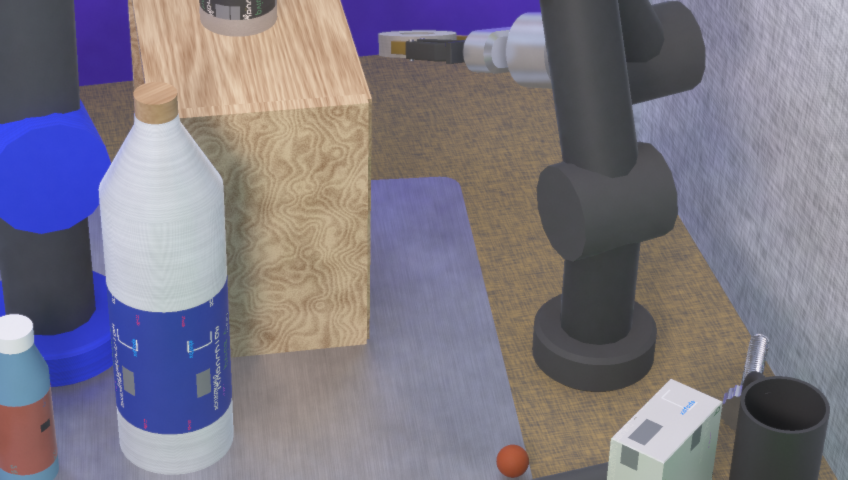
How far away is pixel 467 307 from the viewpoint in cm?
174.1

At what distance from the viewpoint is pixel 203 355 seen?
150.9 cm

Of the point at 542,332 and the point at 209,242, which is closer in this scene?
the point at 209,242

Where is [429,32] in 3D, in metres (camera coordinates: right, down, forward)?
(0.005, -0.187, 1.864)

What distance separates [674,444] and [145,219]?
40.3 cm

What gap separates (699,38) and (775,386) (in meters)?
0.311

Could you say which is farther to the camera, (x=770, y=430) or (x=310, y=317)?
(x=310, y=317)

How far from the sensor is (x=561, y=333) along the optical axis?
5.448 ft

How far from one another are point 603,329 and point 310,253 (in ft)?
0.789

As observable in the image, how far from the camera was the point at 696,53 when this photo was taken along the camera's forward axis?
66.22 inches

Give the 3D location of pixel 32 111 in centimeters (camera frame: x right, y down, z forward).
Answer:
(-28.9, -9.5, 152.1)

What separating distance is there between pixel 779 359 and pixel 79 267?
67.3cm

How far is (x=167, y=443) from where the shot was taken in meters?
1.545

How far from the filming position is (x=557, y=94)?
157.0 centimetres

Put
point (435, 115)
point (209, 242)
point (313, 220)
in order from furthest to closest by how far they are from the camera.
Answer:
point (435, 115)
point (313, 220)
point (209, 242)

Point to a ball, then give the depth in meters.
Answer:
(512, 461), 1.553 meters

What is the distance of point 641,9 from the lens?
1620 mm

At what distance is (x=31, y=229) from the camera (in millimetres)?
1559
